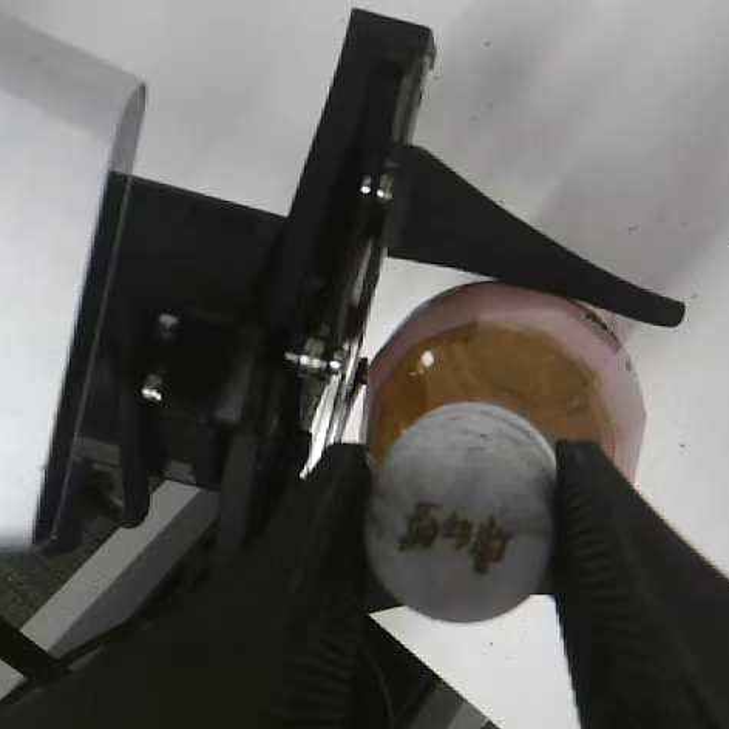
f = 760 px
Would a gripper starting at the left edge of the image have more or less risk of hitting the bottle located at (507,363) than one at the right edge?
less
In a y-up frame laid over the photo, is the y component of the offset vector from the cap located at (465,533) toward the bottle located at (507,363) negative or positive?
positive
